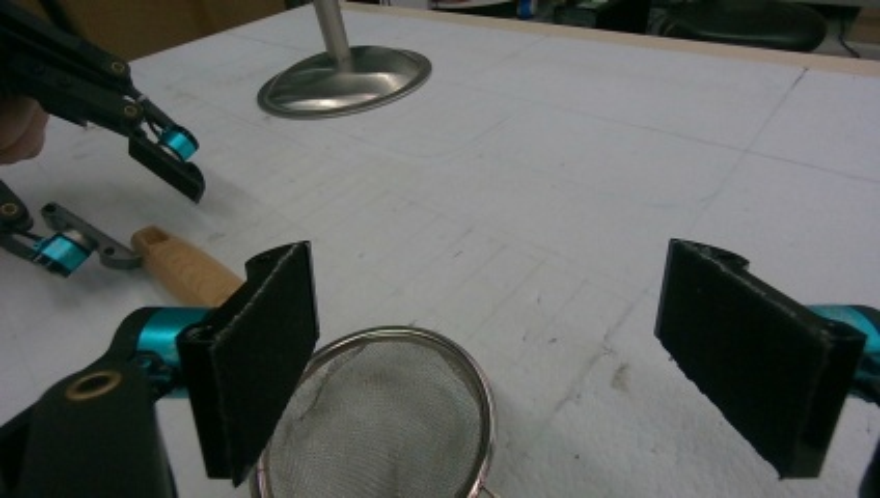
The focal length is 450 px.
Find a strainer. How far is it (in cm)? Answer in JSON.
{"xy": [382, 434], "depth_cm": 14.2}
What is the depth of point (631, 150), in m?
0.250
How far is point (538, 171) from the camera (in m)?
0.244
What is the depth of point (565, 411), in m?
0.141
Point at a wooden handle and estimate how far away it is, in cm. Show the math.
Position in the image: (196, 279)
Edge pixels: (165, 288), (195, 248)
Size in pixels = sqrt((195 - 165)^2 + (288 - 248)^2) = 50 px
Real size ≈ 2.0 cm
Depth = focal length * real size / size in pixels = 450 * 2.0 / 50 = 18.0 cm
